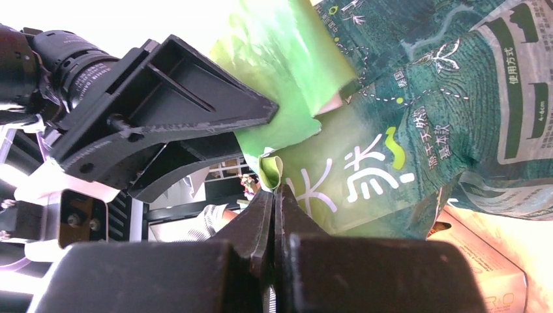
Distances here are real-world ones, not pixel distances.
Distance (the point at x=81, y=224, the point at x=360, y=147)	19.0 cm.
depth reading for the point at x=81, y=224	18.9 cm.
the point at x=267, y=55 z-depth	15.6 cm.
the point at x=338, y=167 distance from lens	14.7 cm.
the point at x=520, y=117–the point at x=267, y=55 distance	13.0 cm.
nearest pick (the point at x=360, y=147, the point at x=525, y=230)	The point at x=360, y=147.
sensor-to-point at x=437, y=131 distance	13.8 cm.
